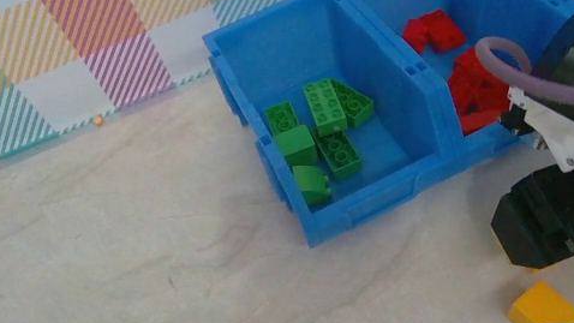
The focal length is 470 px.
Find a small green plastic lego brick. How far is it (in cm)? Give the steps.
Position in the image: (326, 107)
Endpoints: (311, 112), (339, 102)
Size in pixels = sqrt((339 - 311)^2 + (112 - 102)^2) = 30 px
Physical size: about 3.1 cm
Depth = focal length * physical size / size in pixels = 470 * 3.1 / 30 = 48.6 cm
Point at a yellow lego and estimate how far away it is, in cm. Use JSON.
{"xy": [542, 305], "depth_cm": 35.9}
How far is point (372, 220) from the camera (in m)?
0.464
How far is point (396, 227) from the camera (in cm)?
45.4
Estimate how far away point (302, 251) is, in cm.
46.0
